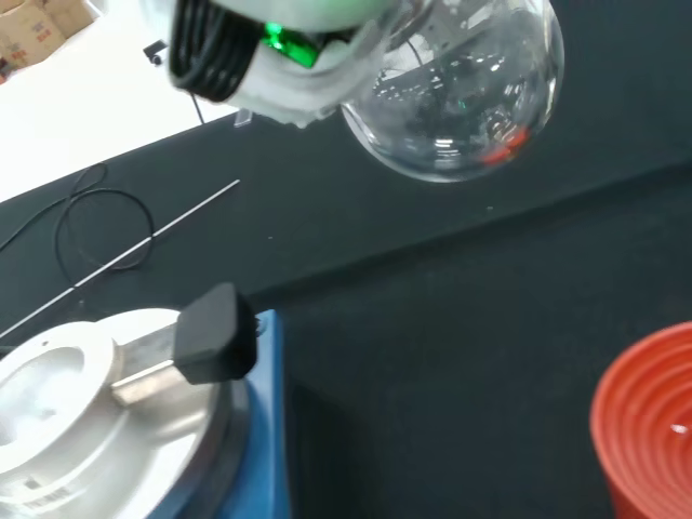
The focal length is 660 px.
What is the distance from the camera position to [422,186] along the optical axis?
500mm

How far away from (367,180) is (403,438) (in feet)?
0.832

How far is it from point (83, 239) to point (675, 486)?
564 mm

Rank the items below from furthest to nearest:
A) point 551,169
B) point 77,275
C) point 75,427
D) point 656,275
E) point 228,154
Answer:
point 228,154
point 77,275
point 551,169
point 656,275
point 75,427

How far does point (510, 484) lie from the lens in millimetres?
297

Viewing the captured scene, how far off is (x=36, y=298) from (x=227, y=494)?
1.322 feet

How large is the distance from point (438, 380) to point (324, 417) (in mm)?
66

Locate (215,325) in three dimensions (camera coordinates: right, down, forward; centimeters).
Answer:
(-5.3, 2.6, 26.2)

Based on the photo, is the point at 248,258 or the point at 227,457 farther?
the point at 248,258

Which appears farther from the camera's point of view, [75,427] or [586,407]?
[586,407]

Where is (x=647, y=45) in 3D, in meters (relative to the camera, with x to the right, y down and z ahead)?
(0.235, -0.170, 0.526)

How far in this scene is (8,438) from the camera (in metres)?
0.279

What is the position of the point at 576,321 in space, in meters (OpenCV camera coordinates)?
(0.120, 0.032, 0.351)

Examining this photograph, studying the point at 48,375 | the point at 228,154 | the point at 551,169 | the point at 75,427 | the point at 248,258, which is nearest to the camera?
the point at 75,427

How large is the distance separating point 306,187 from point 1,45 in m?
3.912

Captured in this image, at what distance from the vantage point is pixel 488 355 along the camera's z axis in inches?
14.03

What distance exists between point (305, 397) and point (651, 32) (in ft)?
1.338

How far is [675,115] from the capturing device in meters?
0.449

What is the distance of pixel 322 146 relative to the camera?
608 mm

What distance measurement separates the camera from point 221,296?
0.902ft

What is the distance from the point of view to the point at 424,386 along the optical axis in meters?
0.356

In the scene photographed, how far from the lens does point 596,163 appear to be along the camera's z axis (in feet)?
1.451

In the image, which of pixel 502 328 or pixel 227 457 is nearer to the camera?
pixel 227 457
